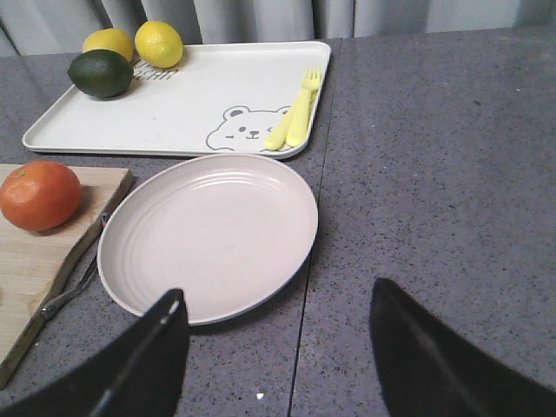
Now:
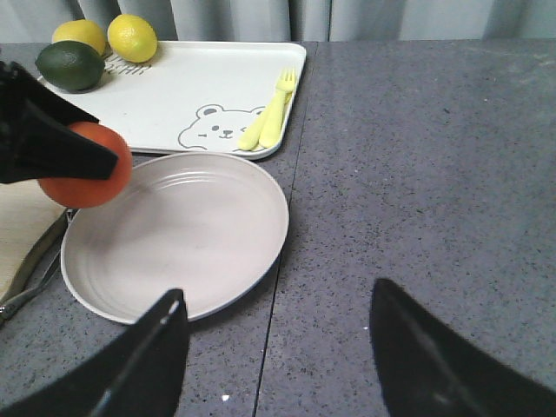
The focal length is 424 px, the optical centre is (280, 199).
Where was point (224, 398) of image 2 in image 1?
[259, 396]
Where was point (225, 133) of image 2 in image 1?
[252, 134]
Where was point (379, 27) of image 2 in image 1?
[404, 20]
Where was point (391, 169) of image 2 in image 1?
[421, 165]
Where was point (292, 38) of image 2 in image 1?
[316, 36]
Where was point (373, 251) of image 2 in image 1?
[404, 248]
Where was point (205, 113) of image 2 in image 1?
[231, 115]
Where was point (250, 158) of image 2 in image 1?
[277, 158]
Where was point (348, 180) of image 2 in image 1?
[377, 176]
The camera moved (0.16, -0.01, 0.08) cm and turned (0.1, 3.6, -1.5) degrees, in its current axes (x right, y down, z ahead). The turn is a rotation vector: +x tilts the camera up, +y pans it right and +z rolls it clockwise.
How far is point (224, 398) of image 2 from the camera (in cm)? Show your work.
In image 1: (259, 396)
Lens distortion: small
With the camera's turn undone = (259, 396) rotated by (-0.1, -3.6, 1.5) degrees = (227, 397)
Parallax in x = 227 - 224 = 3 px, too small to triangulate
Estimated depth ≈ 28.7 cm
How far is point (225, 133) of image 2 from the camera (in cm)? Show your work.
In image 1: (252, 134)
Lens distortion: small
With the camera's turn undone = (252, 134) rotated by (-0.1, -3.6, 1.5) degrees = (227, 133)
Parallax in x = 227 - 225 = 2 px, too small to triangulate
Estimated depth ≈ 50.8 cm
